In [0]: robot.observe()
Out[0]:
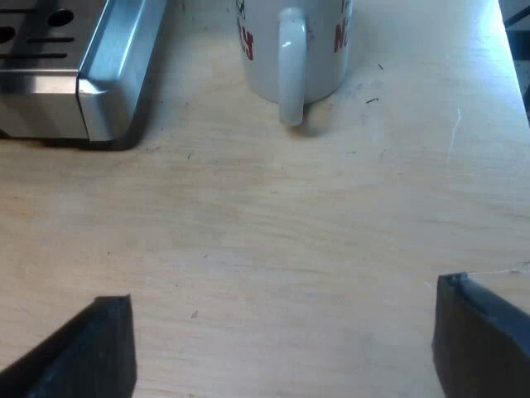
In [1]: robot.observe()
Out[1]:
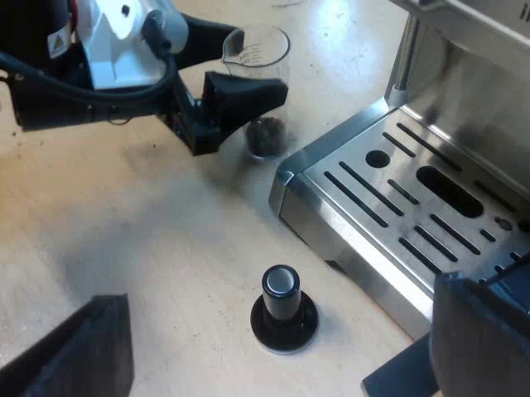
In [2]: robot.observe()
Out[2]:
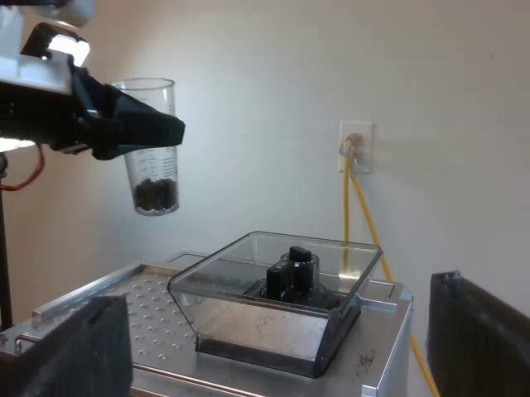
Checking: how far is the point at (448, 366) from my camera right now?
Approx. 0.101 m.
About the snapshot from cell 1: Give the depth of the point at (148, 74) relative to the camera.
Approx. 0.346 m.
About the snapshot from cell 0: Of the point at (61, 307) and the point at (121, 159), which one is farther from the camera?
The point at (121, 159).
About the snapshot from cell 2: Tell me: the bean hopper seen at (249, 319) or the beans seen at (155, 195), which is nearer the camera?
The bean hopper.
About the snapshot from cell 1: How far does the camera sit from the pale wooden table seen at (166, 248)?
Approx. 0.426 m.
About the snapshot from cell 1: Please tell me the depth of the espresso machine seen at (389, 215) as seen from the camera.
Approx. 0.367 m.
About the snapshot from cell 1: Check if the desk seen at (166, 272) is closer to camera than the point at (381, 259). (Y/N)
N.
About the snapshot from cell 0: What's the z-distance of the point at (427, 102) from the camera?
Approx. 0.370 m.
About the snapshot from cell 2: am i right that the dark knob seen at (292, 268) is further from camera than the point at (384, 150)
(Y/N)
N.
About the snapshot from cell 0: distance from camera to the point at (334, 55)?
Approx. 0.347 m.
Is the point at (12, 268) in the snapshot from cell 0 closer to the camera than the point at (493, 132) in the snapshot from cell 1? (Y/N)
Y.
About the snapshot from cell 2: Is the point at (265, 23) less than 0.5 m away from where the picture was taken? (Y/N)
N.
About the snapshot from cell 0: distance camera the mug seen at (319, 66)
Approx. 0.346 m.
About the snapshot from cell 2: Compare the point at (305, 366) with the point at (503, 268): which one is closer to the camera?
The point at (305, 366).
